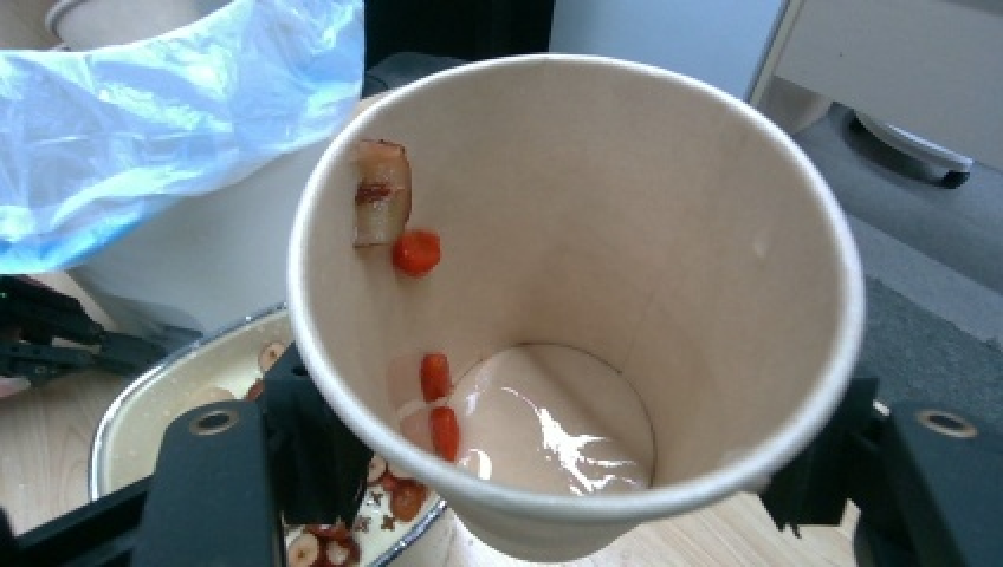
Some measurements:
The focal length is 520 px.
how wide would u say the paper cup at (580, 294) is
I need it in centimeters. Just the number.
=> 7.2
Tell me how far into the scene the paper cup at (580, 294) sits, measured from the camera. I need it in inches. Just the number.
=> 6.1
